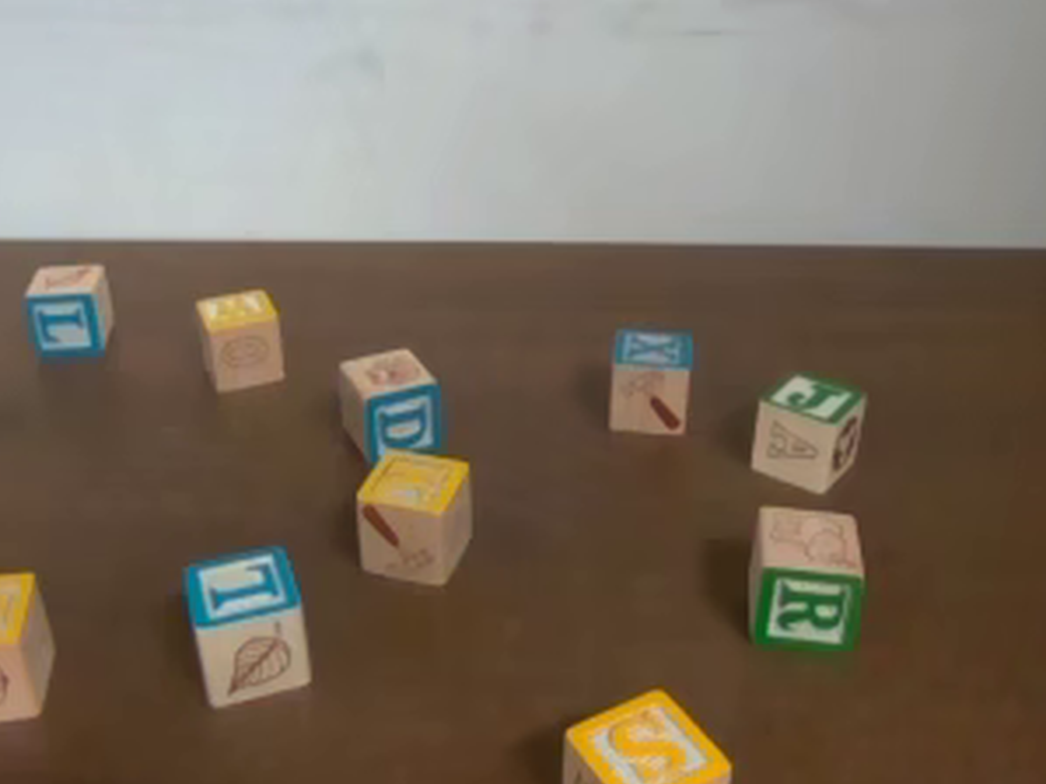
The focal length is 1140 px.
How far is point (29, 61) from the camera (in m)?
0.58
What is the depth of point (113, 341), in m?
0.53
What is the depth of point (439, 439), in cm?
43.6
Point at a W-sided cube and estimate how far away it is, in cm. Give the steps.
Position in the image: (813, 407)
Edge pixels: (794, 486), (820, 380)
Size in pixels = sqrt((820 - 794)^2 + (486 - 380)^2) = 109 px
Physical size ≈ 4.0 cm
Distance = focal length * physical size / size in pixels = 1140 * 4.0 / 109 = 41.8 cm
